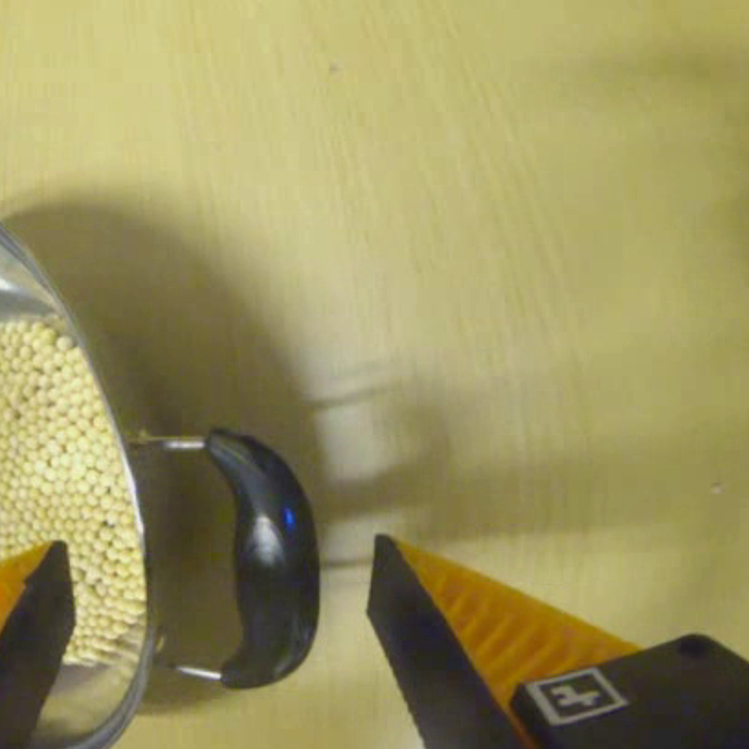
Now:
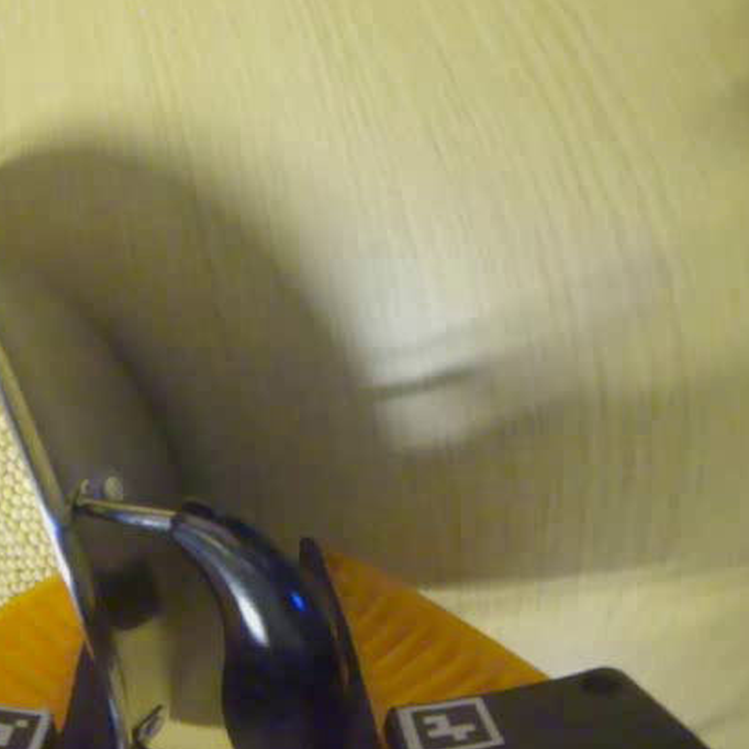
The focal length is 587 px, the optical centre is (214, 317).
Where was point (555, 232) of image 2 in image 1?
[497, 332]
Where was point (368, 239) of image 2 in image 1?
[356, 329]
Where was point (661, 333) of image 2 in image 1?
[572, 407]
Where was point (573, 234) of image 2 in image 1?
[510, 333]
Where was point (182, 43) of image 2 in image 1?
[225, 156]
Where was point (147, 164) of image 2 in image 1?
[182, 252]
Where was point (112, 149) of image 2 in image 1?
[152, 235]
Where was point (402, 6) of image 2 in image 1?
[405, 153]
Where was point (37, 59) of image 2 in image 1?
[90, 146]
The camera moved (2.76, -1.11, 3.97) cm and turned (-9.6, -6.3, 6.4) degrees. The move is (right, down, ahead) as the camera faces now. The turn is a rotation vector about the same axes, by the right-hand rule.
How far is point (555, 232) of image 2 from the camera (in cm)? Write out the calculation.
Match in image 1: (497, 332)
Lens distortion: too large to triangulate
Depth ≈ 11.5 cm
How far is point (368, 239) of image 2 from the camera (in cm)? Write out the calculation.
Match in image 1: (356, 329)
Lens distortion: too large to triangulate
Depth ≈ 14.1 cm
